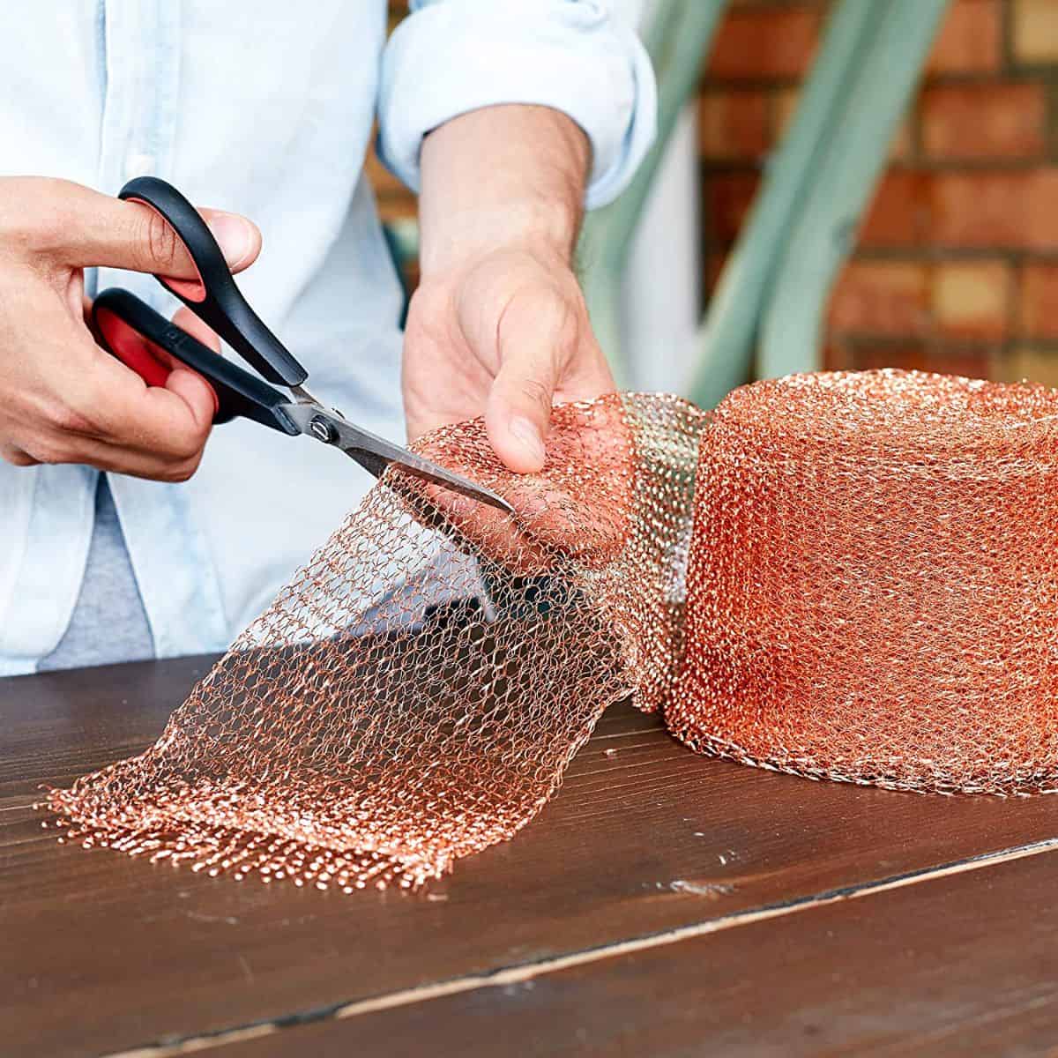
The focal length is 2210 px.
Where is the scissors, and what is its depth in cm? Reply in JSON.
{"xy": [248, 342], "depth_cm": 90.6}
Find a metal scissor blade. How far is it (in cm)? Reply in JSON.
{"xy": [385, 451], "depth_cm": 86.0}
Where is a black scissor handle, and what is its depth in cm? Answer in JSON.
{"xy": [215, 285], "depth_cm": 90.2}
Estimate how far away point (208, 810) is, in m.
0.791
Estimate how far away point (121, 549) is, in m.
1.039
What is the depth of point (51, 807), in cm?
80.4
